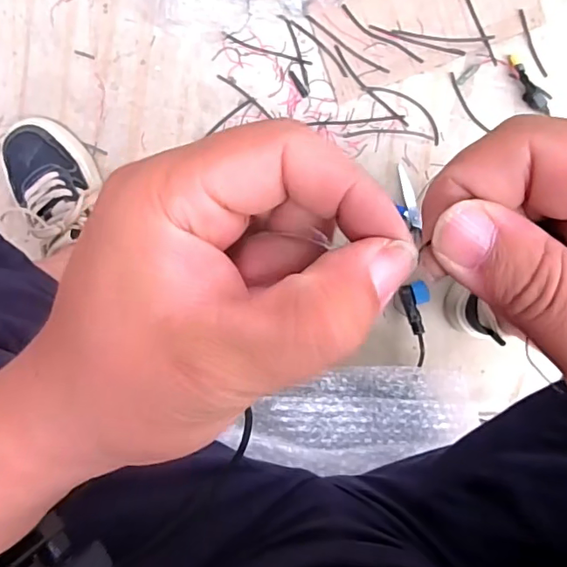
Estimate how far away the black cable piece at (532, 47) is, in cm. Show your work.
Opposite edges: (518, 9), (544, 77)
True size ≈ 9.7 cm
Size in pixels = √((544 − 518)² + (77 − 9)²) = 73 px
Focal length ≈ 510 px
Distance = focal length × true size ÷ size in pixels = 510 × 9.7 ÷ 73 = 67.8 cm
